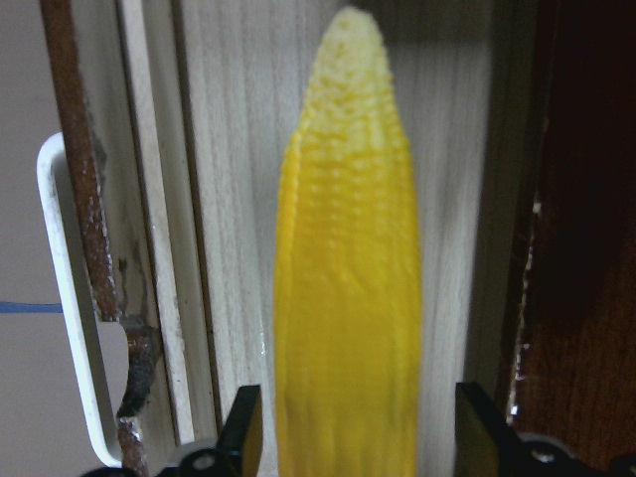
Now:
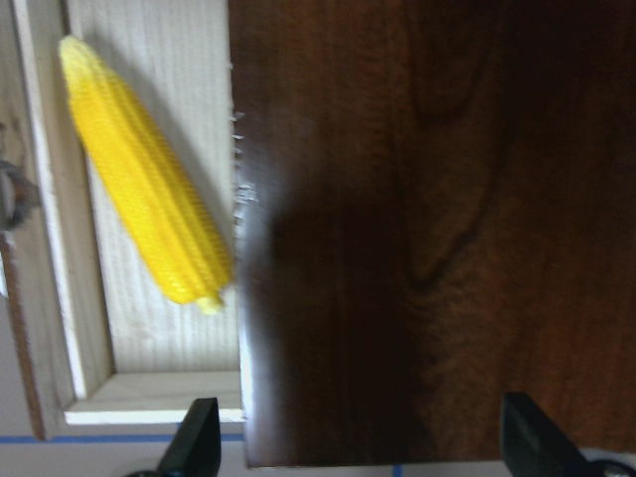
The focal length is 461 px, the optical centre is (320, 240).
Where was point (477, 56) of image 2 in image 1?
out of view
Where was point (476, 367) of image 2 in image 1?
out of view
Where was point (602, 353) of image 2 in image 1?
out of view
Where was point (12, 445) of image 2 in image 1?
out of view
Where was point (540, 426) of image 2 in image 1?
on the gripper
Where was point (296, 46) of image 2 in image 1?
out of view
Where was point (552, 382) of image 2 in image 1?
out of view
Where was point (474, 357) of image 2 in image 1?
out of view
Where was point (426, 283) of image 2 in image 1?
out of view
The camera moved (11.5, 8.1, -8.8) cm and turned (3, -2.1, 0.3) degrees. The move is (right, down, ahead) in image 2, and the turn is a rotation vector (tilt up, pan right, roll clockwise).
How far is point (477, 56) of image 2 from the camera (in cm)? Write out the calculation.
In image 1: out of view, so can't triangulate
Depth by eye: about 22.6 cm
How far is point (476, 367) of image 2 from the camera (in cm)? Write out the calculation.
In image 1: out of view, so can't triangulate
Depth by eye: about 26.6 cm
